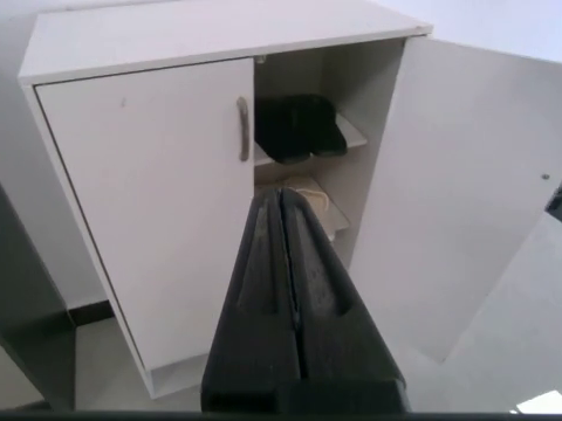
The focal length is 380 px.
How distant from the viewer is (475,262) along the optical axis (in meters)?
0.596

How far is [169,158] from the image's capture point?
454 millimetres

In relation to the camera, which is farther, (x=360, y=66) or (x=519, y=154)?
(x=360, y=66)

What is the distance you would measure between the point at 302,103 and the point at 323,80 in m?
0.105

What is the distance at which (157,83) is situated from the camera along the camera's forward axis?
394 millimetres

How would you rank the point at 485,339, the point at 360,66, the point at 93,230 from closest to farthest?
the point at 93,230
the point at 360,66
the point at 485,339

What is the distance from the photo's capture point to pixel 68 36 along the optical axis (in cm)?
43.1

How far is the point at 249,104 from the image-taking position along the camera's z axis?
452 mm

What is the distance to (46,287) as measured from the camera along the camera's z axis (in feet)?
2.508

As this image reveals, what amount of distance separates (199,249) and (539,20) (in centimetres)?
93.1

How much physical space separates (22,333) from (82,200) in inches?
13.23

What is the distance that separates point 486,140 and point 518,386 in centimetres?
69.6

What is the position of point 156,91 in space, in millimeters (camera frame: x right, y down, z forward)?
(-133, -125, 399)

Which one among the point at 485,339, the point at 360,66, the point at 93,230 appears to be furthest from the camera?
the point at 485,339

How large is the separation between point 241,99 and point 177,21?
144mm

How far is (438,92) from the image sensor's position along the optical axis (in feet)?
1.670

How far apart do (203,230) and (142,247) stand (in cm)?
8.8

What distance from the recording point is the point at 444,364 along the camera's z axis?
0.922m

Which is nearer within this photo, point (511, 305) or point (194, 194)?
point (194, 194)

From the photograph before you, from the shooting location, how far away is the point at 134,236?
1.653ft

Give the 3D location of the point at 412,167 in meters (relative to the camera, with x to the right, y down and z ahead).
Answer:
(0.191, -0.063, 0.588)

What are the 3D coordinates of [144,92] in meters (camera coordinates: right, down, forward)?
(-0.144, -0.123, 0.394)

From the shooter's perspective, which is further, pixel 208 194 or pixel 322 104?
pixel 322 104
